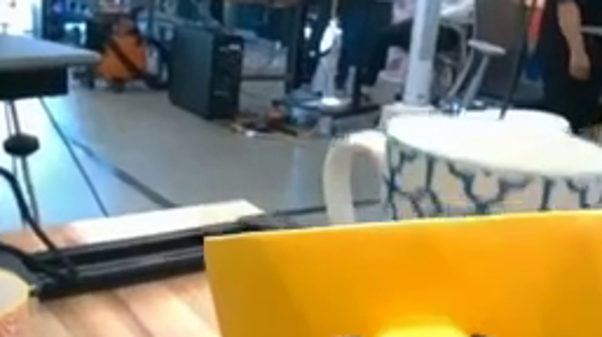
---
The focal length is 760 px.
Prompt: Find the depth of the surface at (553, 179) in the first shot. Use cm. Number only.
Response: 23.5

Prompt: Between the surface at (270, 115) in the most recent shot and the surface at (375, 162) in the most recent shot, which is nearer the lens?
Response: surface at (375, 162) in the most recent shot

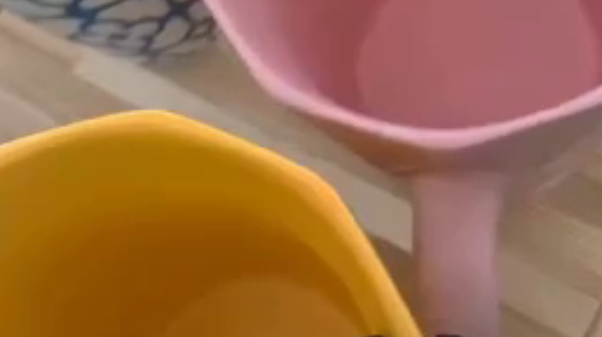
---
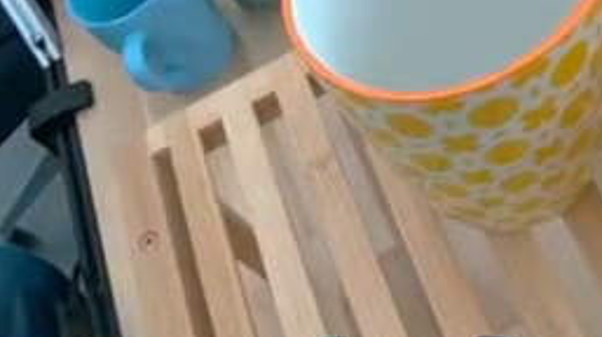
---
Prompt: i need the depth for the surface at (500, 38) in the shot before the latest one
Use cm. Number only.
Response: 19.4

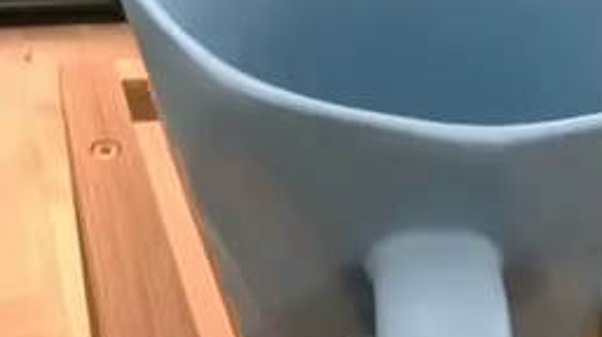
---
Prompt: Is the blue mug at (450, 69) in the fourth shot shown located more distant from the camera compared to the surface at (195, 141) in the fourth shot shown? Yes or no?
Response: yes

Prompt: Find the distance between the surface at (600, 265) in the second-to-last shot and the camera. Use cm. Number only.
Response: 24.2

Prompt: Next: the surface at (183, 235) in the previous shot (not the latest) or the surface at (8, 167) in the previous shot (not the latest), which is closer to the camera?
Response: surface at (183, 235) in the previous shot (not the latest)

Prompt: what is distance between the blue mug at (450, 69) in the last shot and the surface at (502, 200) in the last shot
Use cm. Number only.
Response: 7.8

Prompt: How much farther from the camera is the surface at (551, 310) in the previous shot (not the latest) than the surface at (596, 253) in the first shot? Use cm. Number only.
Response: 12.5

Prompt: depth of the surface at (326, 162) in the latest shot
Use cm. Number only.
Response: 8.7

